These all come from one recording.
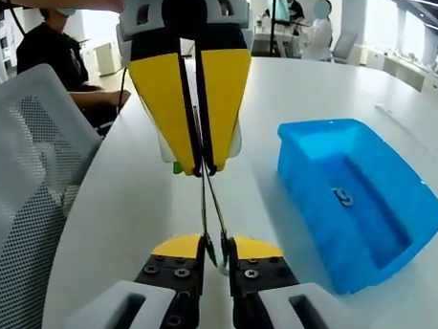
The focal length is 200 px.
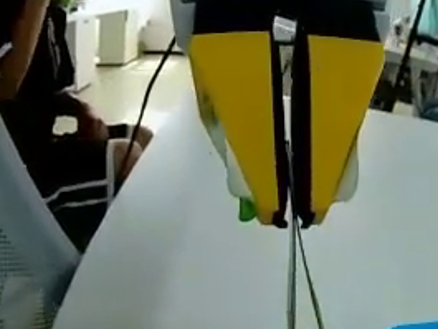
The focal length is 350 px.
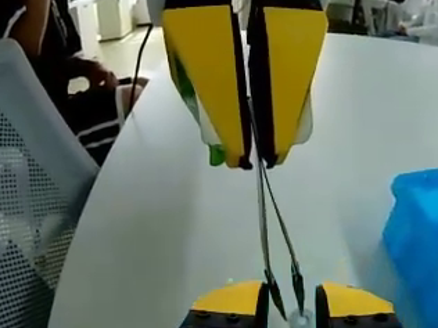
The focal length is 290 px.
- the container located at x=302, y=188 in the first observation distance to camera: 16.4 centimeters
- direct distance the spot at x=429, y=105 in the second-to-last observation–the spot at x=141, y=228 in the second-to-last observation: 217.0 centimeters
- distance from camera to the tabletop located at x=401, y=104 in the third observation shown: 33.9 centimeters
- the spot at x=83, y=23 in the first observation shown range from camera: 277.5 centimeters
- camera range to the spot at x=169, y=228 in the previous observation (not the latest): 32.9 centimeters
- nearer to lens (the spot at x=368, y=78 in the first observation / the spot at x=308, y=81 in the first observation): The spot at x=308, y=81 in the first observation
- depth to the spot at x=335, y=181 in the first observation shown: 20.0 centimeters
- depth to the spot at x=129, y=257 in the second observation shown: 29.3 centimeters
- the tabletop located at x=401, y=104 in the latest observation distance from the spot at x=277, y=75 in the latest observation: 35.0 centimeters
